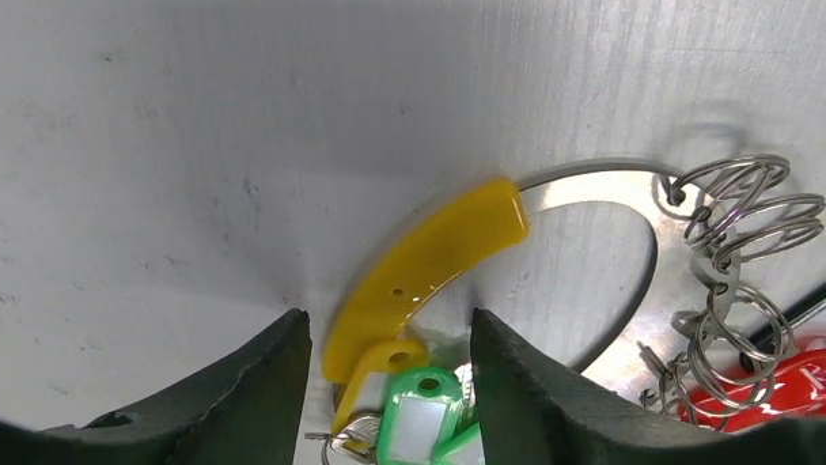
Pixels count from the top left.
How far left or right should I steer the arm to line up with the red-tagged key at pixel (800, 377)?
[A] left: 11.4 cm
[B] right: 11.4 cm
B
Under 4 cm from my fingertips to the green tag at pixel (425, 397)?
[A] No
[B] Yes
B
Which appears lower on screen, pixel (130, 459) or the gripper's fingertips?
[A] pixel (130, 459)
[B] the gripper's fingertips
A
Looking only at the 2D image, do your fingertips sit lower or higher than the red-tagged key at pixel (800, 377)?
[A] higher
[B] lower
A
